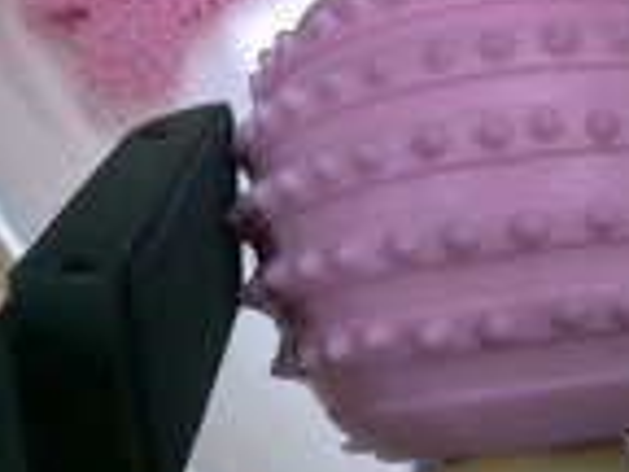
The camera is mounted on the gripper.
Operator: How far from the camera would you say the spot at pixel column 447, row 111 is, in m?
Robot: Depth: 0.077 m.
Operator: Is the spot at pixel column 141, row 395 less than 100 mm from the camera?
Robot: yes
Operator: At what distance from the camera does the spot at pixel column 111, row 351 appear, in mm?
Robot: The camera is 72 mm from the spot at pixel column 111, row 351.
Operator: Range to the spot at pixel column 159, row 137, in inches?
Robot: It's about 3.7 in away.
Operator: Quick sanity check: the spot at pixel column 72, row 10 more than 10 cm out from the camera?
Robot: yes
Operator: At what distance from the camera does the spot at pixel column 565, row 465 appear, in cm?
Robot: Close to 8.1 cm.
